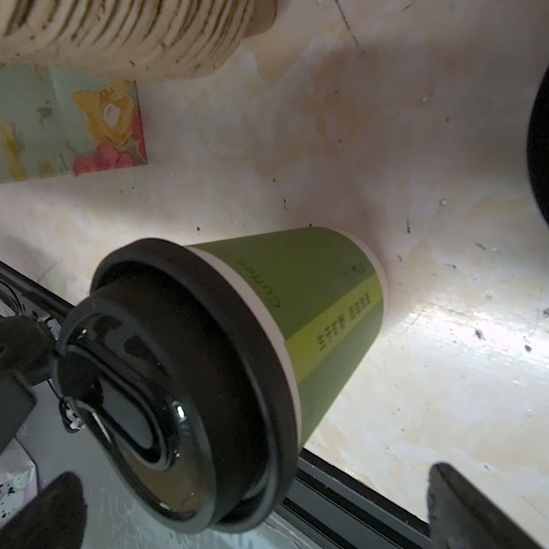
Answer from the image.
[request] aim check on the black lid at (171, 382), tolerance 0.02 metres
[A] No
[B] Yes
[reply] A
[request] Give me the depth of the black lid at (171, 382).
[A] 0.097 metres
[B] 0.051 metres
[reply] A
